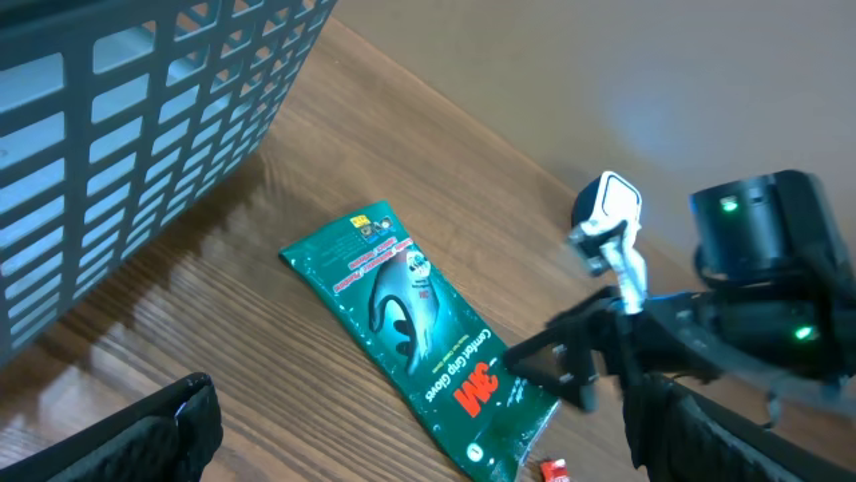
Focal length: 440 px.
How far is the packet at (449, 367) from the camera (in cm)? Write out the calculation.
Physical size ≈ 29.3 cm
Edge pixels: (327, 225), (526, 456)
Apparent size = √((526 − 327)² + (456 − 225)²) = 305 px
Distance = focal length × physical size ÷ apparent size = 440 × 29.3 ÷ 305 = 42.3 cm
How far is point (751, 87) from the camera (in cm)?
62.4
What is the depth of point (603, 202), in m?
0.672
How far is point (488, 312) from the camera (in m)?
0.504
